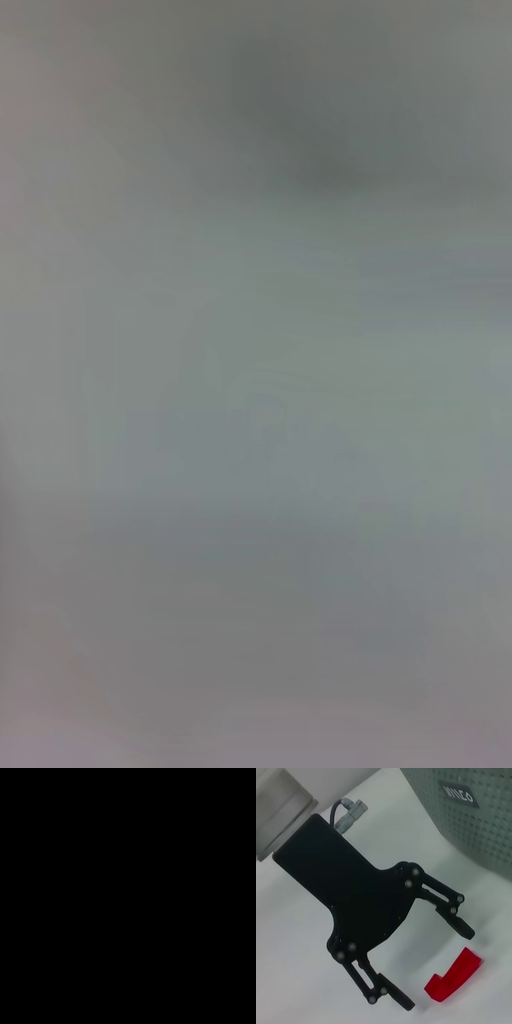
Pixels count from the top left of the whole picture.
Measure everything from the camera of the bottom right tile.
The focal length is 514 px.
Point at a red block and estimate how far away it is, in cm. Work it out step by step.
Location: (454, 976)
Opposite edges: (430, 995), (477, 955)
Span in pixels = sqrt((477 - 430)^2 + (995 - 955)^2) = 62 px
Actual span: about 4.9 cm
Depth = focal length * actual span / span in pixels = 514 * 4.9 / 62 = 40.6 cm
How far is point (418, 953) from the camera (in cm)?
46.6
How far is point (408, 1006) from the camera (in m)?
0.403
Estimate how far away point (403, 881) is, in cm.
37.5
